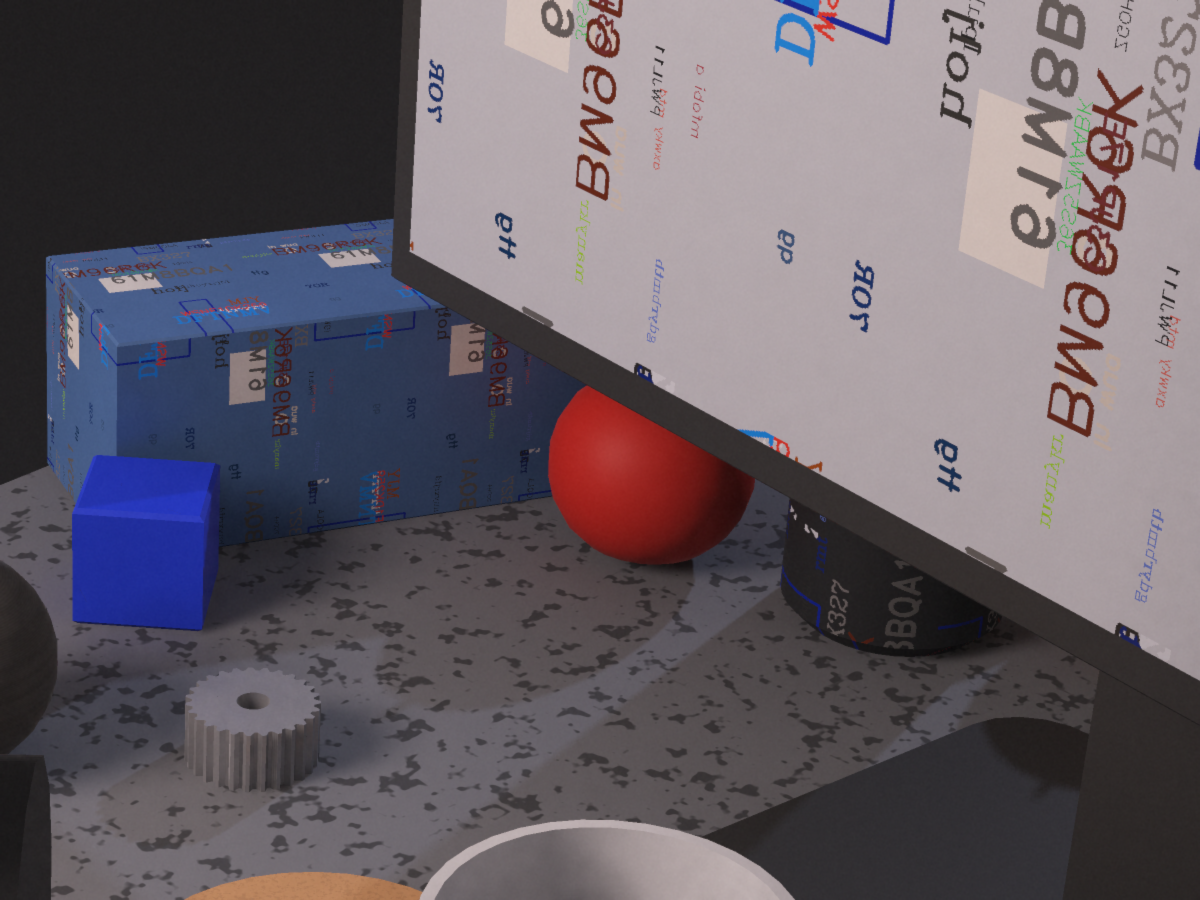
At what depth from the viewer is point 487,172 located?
867 mm

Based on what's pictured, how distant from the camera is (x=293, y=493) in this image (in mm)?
948

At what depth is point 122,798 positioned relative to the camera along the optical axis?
81.4 centimetres

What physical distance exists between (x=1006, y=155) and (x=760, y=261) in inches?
3.68

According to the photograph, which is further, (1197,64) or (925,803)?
(925,803)

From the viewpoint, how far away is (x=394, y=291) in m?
0.950

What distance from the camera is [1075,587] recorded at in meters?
0.729

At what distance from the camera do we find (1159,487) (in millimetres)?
701

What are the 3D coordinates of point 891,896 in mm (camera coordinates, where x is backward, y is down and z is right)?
(-780, 113, 74)

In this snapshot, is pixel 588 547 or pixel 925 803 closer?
pixel 925 803

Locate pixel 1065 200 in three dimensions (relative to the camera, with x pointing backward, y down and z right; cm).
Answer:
(-70.2, -5.7, 10.6)

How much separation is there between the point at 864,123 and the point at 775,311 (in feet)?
0.206

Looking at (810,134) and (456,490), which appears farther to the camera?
(456,490)

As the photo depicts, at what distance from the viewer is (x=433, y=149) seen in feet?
2.902

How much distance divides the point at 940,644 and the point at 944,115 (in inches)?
8.96

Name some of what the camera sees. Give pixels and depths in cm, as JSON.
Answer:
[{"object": "block", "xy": [145, 543], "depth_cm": 88.4}]

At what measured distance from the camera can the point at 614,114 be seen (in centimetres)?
81.9

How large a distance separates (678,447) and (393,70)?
2926mm
